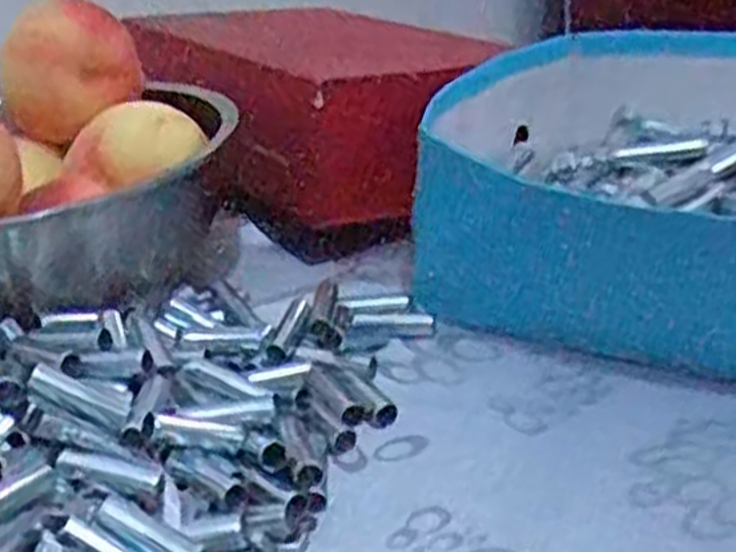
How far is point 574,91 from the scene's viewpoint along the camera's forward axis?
62.5cm

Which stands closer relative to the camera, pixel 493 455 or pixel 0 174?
pixel 493 455

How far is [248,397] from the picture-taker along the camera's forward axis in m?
0.411

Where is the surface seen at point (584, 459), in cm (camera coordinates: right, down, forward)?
(8.3, 7.0, 39.4)

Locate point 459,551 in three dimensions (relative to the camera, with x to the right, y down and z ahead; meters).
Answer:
(0.032, 0.095, 0.350)

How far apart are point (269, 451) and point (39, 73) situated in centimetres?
28.3

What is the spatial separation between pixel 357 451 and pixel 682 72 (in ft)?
1.050

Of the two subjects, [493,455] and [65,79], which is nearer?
[493,455]

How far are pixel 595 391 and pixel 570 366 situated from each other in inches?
0.71

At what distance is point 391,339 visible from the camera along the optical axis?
479mm

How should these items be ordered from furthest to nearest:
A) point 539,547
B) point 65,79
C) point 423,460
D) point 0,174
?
point 65,79 > point 0,174 > point 423,460 > point 539,547

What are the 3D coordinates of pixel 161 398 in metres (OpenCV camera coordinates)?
(-0.083, 0.049, 0.404)

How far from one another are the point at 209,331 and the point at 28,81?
0.629ft

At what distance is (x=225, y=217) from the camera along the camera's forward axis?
2.025ft

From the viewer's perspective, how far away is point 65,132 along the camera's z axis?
0.563m

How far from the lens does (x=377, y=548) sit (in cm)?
35.6

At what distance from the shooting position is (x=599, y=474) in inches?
15.17

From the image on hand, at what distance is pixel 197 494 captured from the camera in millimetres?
364

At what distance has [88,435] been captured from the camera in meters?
0.364

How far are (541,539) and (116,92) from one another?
1.124 ft

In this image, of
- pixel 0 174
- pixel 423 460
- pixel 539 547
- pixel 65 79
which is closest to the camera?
pixel 539 547

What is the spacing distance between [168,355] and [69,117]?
0.193 m
